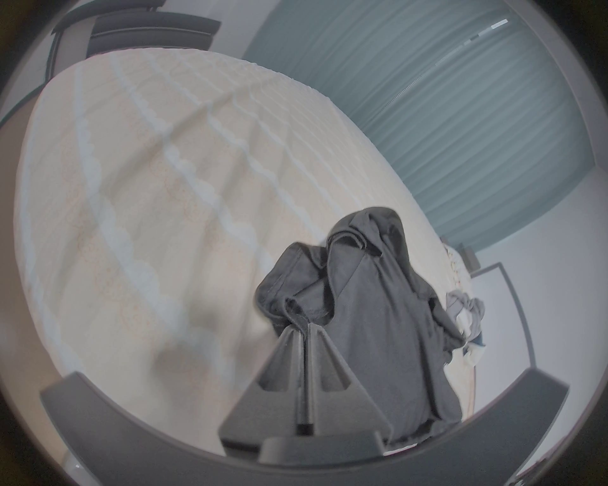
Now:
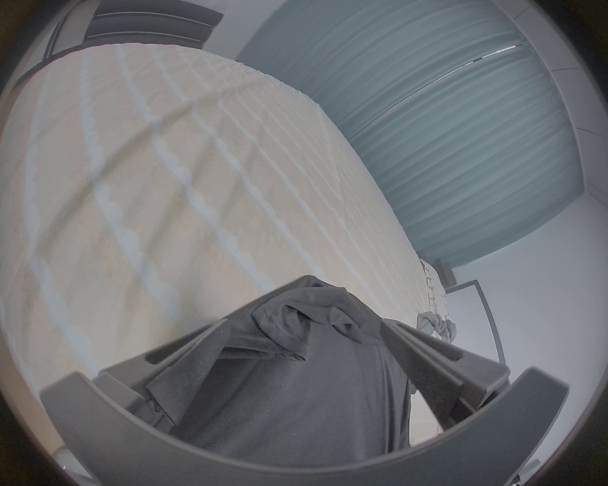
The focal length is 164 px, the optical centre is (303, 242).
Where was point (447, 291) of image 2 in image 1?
[472, 276]
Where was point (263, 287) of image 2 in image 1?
[318, 239]
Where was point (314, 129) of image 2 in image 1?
[330, 120]
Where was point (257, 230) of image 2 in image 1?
[305, 193]
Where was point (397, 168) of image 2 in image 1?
[411, 154]
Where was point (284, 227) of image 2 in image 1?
[325, 194]
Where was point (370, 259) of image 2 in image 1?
hidden
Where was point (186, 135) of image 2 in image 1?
[232, 119]
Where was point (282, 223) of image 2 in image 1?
[323, 191]
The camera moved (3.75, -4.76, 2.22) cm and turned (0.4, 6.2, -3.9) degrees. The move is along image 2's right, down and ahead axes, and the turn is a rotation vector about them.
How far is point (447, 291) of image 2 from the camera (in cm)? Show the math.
In image 1: (472, 276)
Lens distortion: too large to triangulate
Depth by eye ≈ 121.4 cm
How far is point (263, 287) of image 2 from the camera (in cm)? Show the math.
In image 1: (318, 239)
Lens distortion: small
Without the rotation = (318, 239) rotated by (-0.4, -6.2, 3.9) degrees = (300, 241)
Disparity in y = 241 − 287 = -46 px
Pixels from centre = 241 − 242 = -1 px
Depth = (focal length × move down − pixels from centre × move ahead) / disparity = (164 × (-4.76) − (-1) × 2.22) / (-46) = (-780.64 − (-2.22)) / (-46) = -778.42 / (-46) = 16.9 cm
